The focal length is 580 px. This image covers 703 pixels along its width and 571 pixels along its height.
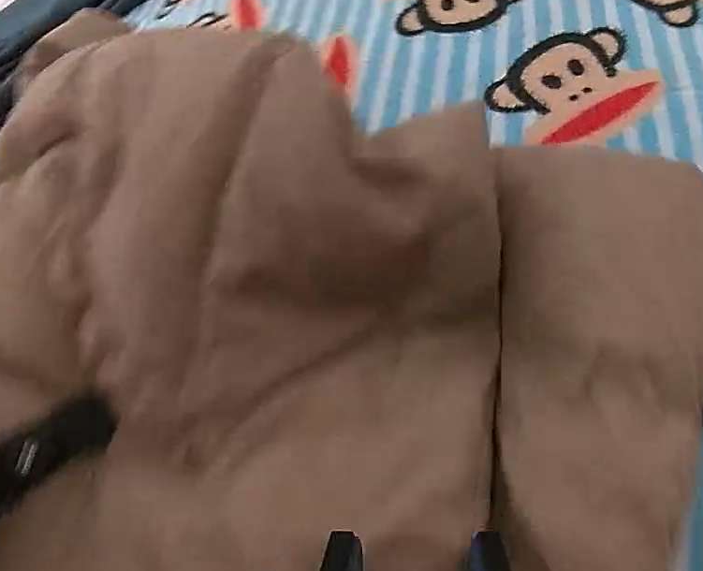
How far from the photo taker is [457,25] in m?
0.29

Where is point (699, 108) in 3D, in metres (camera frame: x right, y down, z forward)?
(0.146, -0.085, 0.213)

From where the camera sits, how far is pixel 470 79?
10.62 inches

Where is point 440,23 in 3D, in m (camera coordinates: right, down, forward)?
(0.044, -0.146, 0.296)

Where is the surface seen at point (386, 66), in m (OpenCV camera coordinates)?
(0.016, -0.118, 0.296)

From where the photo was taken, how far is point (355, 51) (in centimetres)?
31.0

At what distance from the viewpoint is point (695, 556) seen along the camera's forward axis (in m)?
0.14

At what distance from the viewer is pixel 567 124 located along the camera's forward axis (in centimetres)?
23.4

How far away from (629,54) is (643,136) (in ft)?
0.18

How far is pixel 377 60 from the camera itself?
30.1cm

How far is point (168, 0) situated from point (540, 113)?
1.140ft

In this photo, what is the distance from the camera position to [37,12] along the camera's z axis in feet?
1.57

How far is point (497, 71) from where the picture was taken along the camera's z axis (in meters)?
0.27

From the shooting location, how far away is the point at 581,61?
0.816ft
